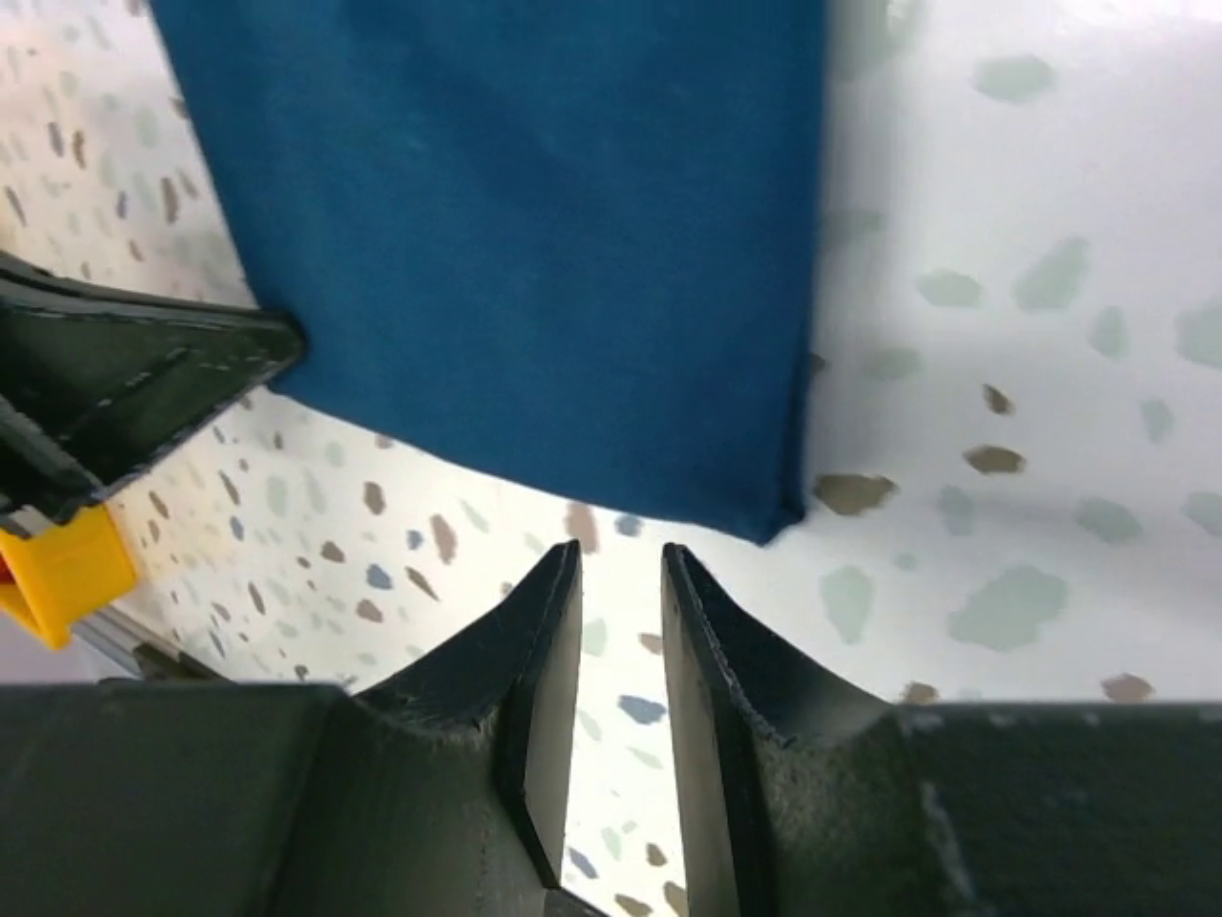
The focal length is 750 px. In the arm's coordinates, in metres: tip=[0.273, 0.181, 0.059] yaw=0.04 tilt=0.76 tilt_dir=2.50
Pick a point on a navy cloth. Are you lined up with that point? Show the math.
Navy cloth: pixel (527, 214)
Going straight down, the gripper lands at: (718, 492)
Offset right in the image: about -0.051 m
Offset up in the image: about 0.059 m
Image right, in the arm's axes = (cos(yaw), sin(yaw)) = (cos(0.04), sin(0.04)) = (0.999, 0.040)
Image up, in the arm's axes = (-sin(yaw), cos(yaw)) = (-0.040, 0.999)
Move = offset right * image right + offset up * image up = -0.051 * (0.999, 0.040) + 0.059 * (-0.040, 0.999) = (-0.053, 0.057) m
Target = tip + move = (0.273, 0.181) + (-0.053, 0.057) = (0.220, 0.238) m
Distance to move = sqrt((-0.053)^2 + 0.057^2) = 0.078 m
Lined up (within 0.02 m)? 0.078 >= 0.02, so no
